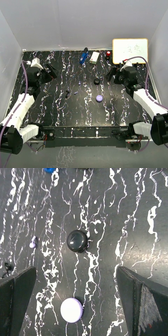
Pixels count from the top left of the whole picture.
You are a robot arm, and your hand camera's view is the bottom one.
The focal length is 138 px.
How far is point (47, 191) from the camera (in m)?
0.378
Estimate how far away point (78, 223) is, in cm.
32.2
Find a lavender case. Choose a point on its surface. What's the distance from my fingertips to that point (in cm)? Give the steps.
Where the fingertips would meet: at (75, 268), depth: about 14.9 cm
Lavender case: at (71, 309), depth: about 28.2 cm
Ahead = object depth - fingertip depth = 28.2 - 14.9 = 13.3 cm
Right of the fingertips: about -1.6 cm
Down from the fingertips: about 9.9 cm
Straight-line distance = sqrt(ahead^2 + right^2 + down^2) = sqrt(13.3^2 + (-1.6)^2 + 9.9^2) = 16.7 cm
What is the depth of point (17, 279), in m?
0.104
